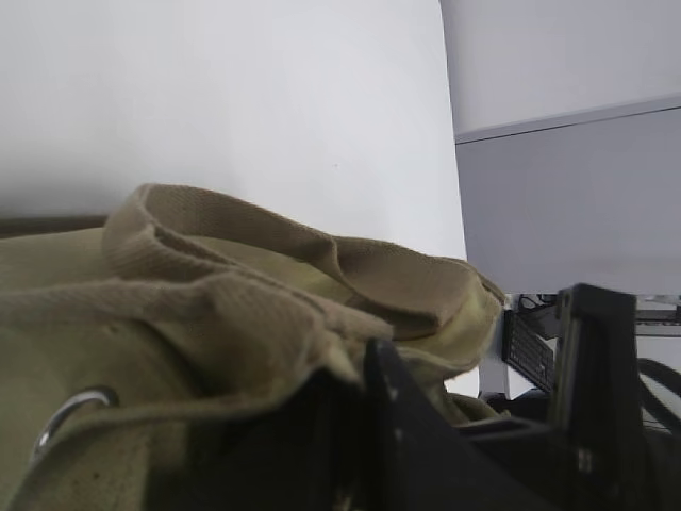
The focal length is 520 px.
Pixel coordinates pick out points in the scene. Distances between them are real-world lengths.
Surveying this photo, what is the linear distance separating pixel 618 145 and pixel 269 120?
0.71m

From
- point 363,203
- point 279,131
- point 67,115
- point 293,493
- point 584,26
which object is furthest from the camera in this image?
point 584,26

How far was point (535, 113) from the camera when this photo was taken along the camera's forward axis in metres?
0.78

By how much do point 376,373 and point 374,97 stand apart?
0.49 meters

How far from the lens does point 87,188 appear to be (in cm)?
28.1

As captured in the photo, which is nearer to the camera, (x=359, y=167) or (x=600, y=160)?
(x=359, y=167)

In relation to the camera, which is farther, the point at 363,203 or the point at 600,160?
the point at 600,160

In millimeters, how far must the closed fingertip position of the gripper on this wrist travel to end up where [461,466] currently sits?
51

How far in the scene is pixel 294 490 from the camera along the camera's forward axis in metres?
0.06

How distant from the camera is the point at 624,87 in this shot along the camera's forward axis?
2.370ft

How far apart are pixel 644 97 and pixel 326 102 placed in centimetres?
49.3

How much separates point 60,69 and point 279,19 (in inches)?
7.99

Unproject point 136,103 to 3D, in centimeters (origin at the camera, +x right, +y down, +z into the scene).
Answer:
(-11.9, -7.9, 30.9)

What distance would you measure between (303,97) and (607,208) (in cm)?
71.2

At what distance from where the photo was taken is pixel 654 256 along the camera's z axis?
949 millimetres

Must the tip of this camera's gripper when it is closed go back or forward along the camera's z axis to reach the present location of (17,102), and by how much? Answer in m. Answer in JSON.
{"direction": "forward", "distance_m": 0.135}

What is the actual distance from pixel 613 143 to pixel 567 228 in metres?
0.18

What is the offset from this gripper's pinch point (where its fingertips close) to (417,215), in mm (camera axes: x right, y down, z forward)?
(90, -63, 507)

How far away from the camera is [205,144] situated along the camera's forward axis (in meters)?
0.35

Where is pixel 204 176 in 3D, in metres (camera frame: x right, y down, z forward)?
(-0.090, -0.041, 0.349)

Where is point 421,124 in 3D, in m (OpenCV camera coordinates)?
(0.102, -0.143, 0.654)

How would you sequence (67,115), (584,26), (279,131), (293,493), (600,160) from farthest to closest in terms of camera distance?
(600,160)
(584,26)
(279,131)
(67,115)
(293,493)

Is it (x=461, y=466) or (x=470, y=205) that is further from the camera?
(x=470, y=205)

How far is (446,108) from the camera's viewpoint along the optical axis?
72.6 cm

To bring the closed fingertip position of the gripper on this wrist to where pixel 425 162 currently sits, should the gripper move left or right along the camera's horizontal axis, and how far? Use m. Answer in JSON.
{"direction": "right", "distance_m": 0.104}

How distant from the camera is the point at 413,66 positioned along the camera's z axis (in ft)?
2.11

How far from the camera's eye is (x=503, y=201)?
1007 millimetres
